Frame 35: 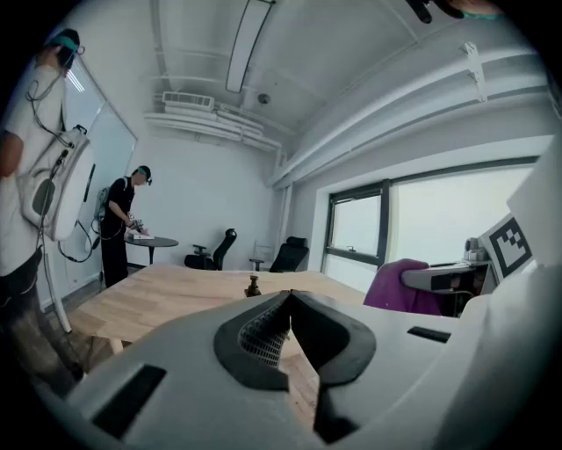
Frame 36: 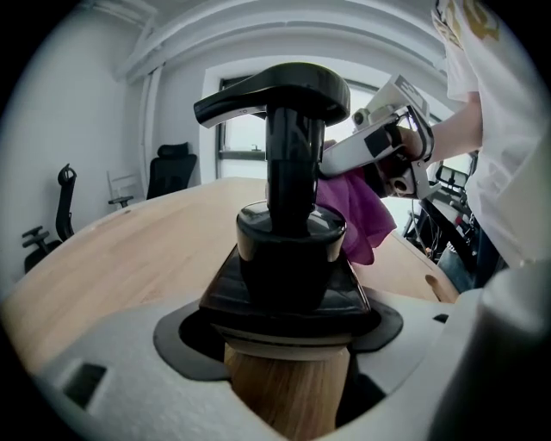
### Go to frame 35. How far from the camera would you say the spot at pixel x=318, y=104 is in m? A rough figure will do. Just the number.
1.8

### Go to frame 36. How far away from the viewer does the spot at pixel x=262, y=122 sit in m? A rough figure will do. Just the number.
1.2

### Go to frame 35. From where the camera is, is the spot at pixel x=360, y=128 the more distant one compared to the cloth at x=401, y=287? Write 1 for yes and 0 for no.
1

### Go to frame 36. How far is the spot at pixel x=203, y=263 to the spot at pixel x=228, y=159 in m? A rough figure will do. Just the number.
1.5

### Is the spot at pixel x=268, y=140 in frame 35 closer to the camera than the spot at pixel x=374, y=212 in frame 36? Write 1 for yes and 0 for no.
0

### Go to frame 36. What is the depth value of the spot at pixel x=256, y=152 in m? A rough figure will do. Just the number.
1.3

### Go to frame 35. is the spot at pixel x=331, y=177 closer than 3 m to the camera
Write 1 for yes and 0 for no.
1

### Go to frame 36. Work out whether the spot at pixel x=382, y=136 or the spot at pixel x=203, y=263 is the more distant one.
spot at pixel x=203, y=263

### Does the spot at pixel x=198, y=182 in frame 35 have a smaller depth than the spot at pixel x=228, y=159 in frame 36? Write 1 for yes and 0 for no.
0

